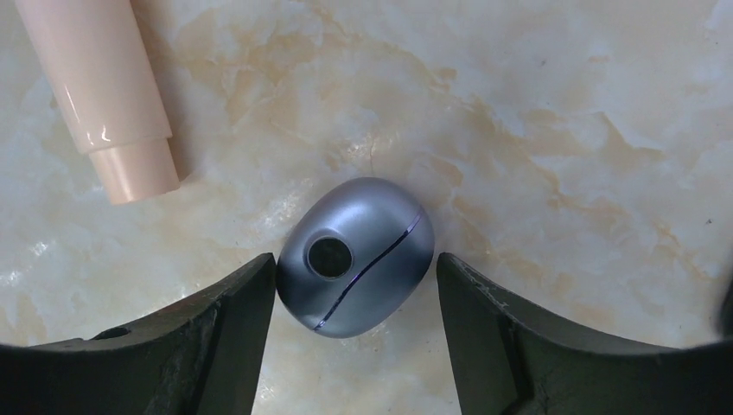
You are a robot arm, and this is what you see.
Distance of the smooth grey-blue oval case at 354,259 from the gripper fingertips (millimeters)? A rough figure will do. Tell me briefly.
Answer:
23 mm from the fingertips.
